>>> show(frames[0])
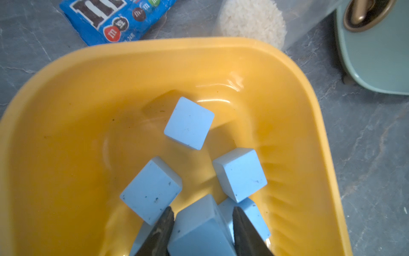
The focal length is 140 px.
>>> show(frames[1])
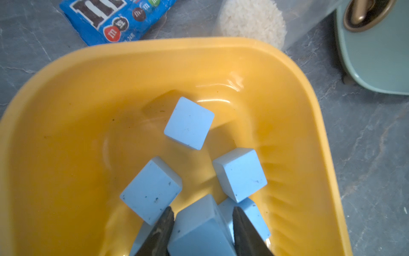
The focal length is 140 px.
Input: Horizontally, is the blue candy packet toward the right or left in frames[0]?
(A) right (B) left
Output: B
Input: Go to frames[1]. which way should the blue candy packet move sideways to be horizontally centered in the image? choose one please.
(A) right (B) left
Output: A
